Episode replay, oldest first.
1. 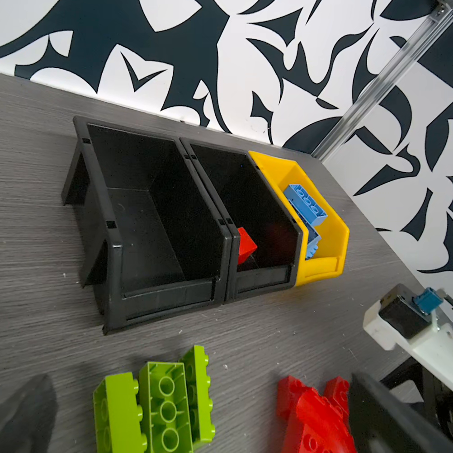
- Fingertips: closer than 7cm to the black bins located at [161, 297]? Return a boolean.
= False
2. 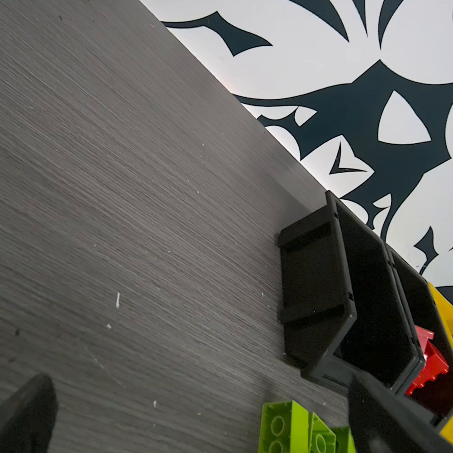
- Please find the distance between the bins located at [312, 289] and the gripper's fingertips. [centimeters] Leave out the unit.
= 24.0
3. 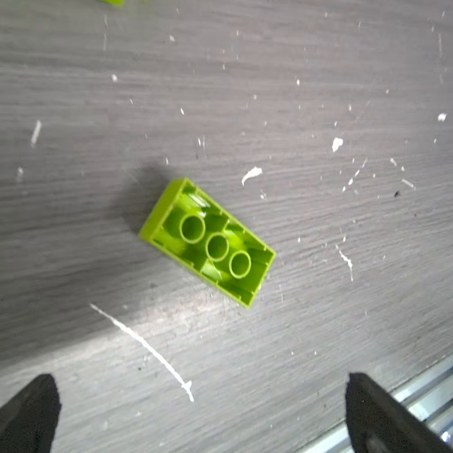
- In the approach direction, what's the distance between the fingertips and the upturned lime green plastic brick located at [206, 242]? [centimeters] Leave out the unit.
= 6.0
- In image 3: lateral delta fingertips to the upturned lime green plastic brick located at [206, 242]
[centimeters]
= right: 0.5
